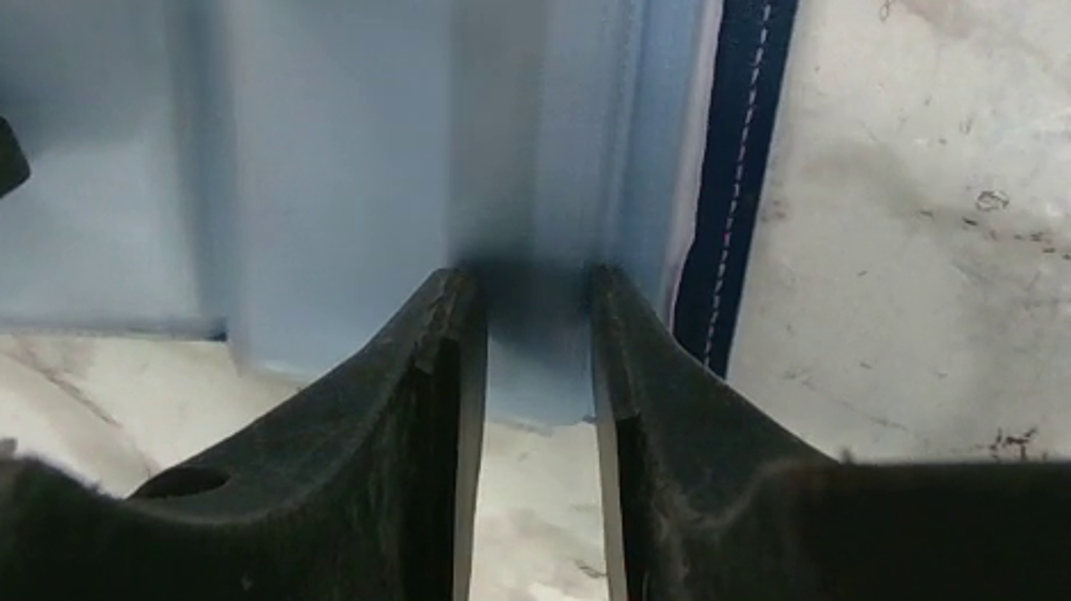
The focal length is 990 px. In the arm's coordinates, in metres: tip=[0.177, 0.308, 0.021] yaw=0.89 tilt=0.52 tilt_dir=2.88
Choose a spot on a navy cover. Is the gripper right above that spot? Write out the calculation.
Navy cover: at (769, 21)
Spot straight below the gripper: (536, 290)
Offset right in the image: about 0.031 m
Offset up in the image: about 0.041 m
Image right, in the arm's axes = (cos(yaw), sin(yaw)) = (cos(0.89), sin(0.89)) = (0.629, 0.777)
Image up, in the arm's axes = (-sin(yaw), cos(yaw)) = (-0.777, 0.629)
Move = offset right * image right + offset up * image up = 0.031 * (0.629, 0.777) + 0.041 * (-0.777, 0.629) = (-0.012, 0.050) m
New position = tip + move = (0.177, 0.308) + (-0.012, 0.050) = (0.165, 0.358) m
Distance to move = sqrt((-0.012)^2 + 0.050^2) = 0.051 m
Lined up (within 0.02 m)? 0.051 >= 0.02, so no
